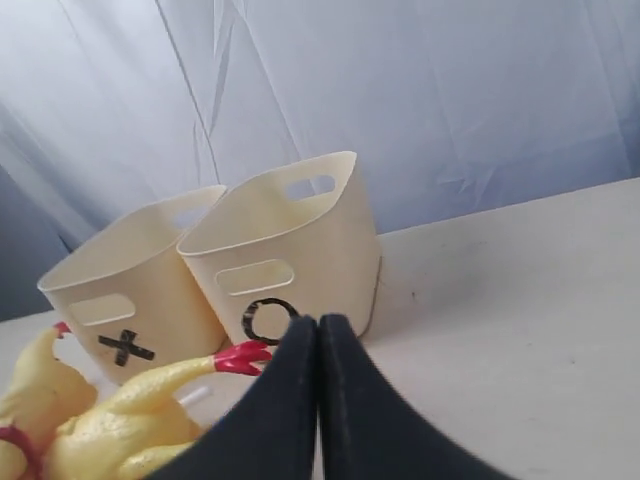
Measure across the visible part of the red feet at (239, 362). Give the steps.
True size ≈ 4.2 cm
Endpoints: (218, 371), (268, 351)
Size in the image = sqrt((268 - 218)^2 + (371 - 351)^2) = 54 px
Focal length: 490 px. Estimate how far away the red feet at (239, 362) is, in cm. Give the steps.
Distance = focal length * true size / size in the image = 490 * 4.2 / 54 = 38.1 cm
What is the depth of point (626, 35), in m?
0.648
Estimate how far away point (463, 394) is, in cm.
39.4
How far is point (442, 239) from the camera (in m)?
0.643
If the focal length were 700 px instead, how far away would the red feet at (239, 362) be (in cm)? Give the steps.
Distance = focal length * true size / size in the image = 700 * 4.2 / 54 = 54.4 cm
